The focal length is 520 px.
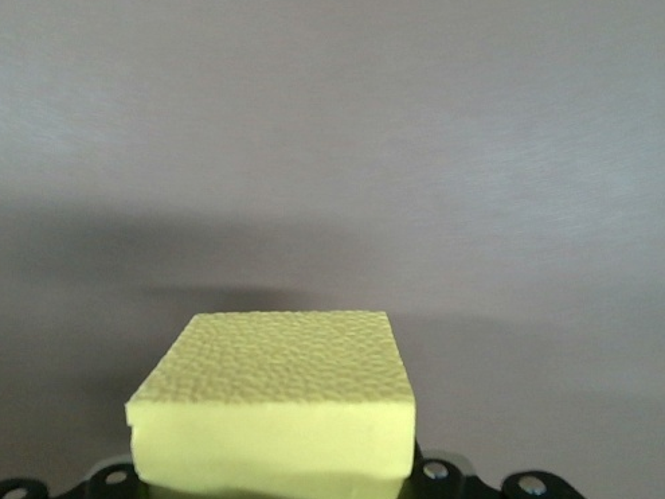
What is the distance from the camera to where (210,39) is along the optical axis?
0.233m

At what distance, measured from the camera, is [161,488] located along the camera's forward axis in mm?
109

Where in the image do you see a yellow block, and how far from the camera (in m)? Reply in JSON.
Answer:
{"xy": [276, 409], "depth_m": 0.104}

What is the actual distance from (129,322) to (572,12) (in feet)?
0.809

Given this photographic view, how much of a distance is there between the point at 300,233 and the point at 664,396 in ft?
0.597

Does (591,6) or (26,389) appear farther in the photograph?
(26,389)

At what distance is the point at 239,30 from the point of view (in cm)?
23.2

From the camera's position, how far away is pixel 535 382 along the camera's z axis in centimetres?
24.1

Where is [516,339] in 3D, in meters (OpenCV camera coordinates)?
(0.084, 0.041, 0.240)

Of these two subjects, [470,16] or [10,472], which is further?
[10,472]

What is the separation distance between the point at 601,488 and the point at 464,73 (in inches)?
7.91

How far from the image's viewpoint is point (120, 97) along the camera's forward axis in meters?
0.236

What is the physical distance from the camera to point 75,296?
9.62 inches

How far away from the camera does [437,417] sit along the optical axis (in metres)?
0.244

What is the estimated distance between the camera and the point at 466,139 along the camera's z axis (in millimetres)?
233

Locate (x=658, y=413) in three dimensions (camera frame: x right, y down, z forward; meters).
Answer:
(0.149, 0.075, 0.241)

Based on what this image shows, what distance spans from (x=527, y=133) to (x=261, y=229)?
128 millimetres
